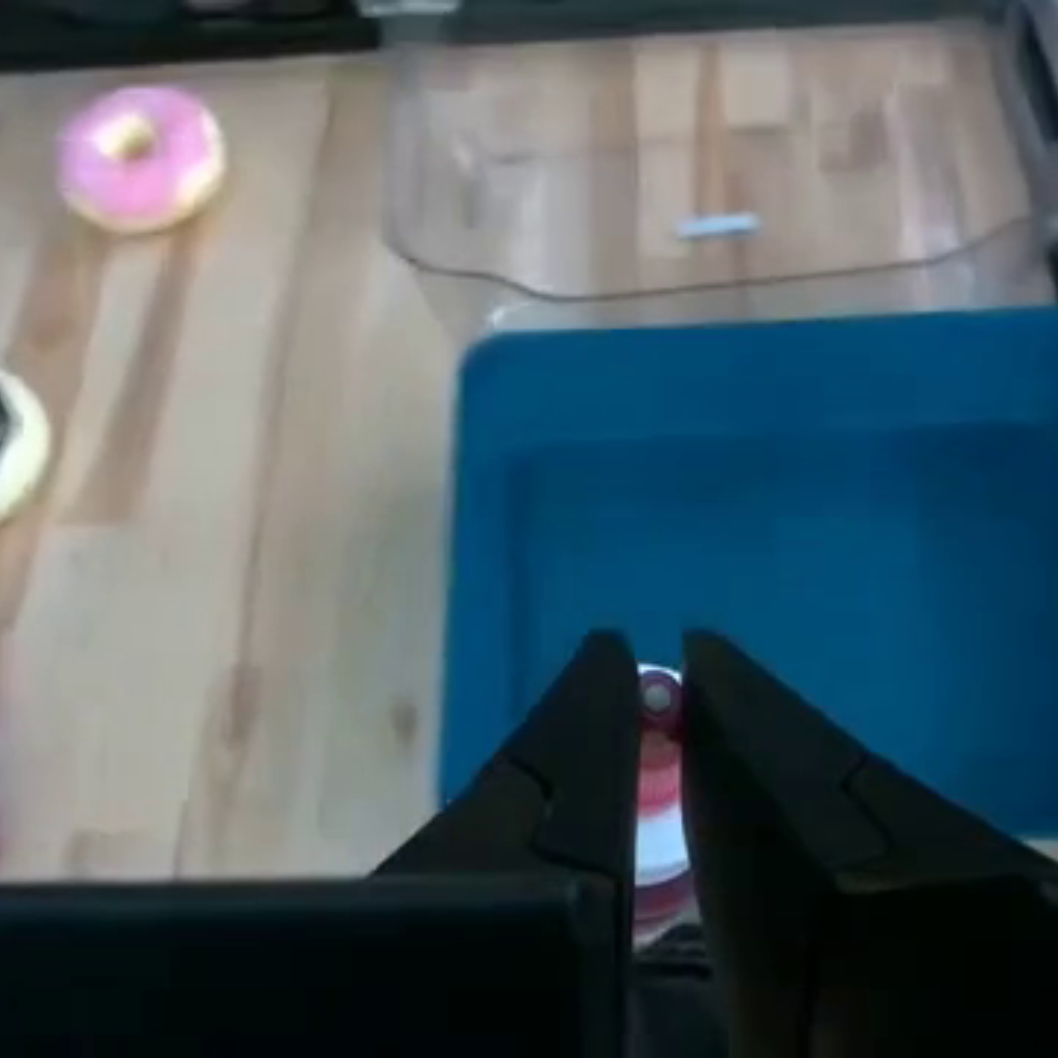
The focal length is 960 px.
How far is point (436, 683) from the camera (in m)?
0.375
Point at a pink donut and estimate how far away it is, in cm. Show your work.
Pixel: (139, 145)
Endpoints: (60, 158), (221, 158)
Size in pixels = 221 - 60 = 161 px
Actual size ~ 7.9 cm
Depth = focal length * actual size / size in pixels = 960 * 7.9 / 161 = 47.1 cm
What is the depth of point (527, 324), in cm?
44.0
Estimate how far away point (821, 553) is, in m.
0.384
